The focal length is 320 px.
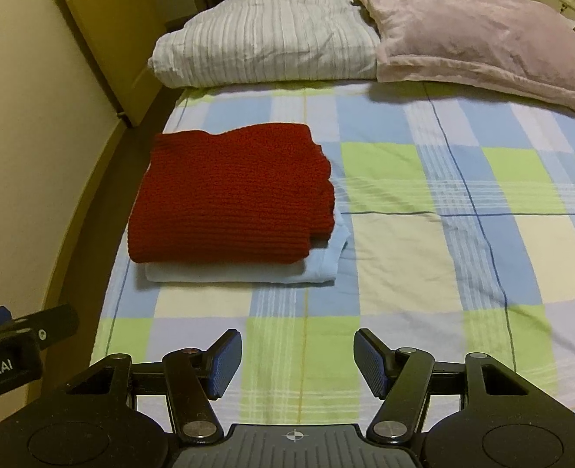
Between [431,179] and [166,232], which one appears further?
[431,179]

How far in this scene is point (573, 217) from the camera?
1.452 ft

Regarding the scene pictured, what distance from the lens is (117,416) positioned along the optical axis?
0.181 feet

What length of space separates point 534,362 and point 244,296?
0.421 meters

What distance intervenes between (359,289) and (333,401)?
153 mm

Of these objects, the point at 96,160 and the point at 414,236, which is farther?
the point at 96,160

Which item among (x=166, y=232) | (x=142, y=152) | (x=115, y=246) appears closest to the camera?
(x=166, y=232)

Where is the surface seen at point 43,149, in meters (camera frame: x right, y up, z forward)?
(-1.110, 0.410, 1.142)

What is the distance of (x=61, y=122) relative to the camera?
1.240 metres

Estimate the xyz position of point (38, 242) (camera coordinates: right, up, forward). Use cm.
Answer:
(-109.6, -1.3, 112.7)

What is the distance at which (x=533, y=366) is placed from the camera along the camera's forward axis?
1.052ft

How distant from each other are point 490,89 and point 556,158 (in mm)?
239

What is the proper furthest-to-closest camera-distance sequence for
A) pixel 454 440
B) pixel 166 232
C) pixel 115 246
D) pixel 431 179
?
pixel 115 246 > pixel 431 179 > pixel 166 232 > pixel 454 440

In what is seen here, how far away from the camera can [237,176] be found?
0.450 meters

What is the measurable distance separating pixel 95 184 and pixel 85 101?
1.532 feet

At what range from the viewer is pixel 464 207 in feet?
1.590

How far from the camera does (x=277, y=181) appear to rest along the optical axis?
44.5 centimetres

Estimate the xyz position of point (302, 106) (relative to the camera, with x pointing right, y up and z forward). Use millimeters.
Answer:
(32, 277, 671)

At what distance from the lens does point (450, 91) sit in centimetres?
64.9

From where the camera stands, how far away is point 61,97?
3.965 ft

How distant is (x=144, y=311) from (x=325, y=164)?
352 mm

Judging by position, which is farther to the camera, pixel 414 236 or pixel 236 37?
pixel 236 37

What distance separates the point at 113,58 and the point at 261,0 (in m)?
1.132
